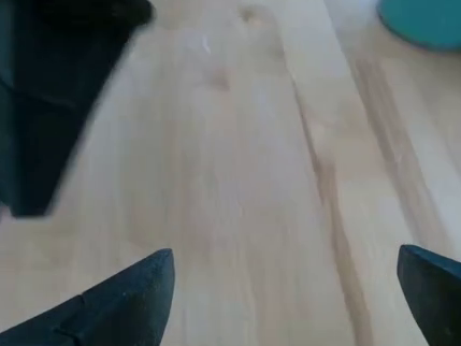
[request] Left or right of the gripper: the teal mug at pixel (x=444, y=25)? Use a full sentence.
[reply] To center on the teal mug at pixel (x=444, y=25), the arm must translate right.
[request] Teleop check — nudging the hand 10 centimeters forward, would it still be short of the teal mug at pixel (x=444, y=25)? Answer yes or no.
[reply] yes
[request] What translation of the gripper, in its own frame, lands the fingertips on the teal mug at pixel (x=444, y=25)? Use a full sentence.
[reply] The TCP reaches the teal mug at pixel (x=444, y=25) after a tool-frame translation of 13.5 centimeters right, 8.9 centimeters up and 19.3 centimeters forward.
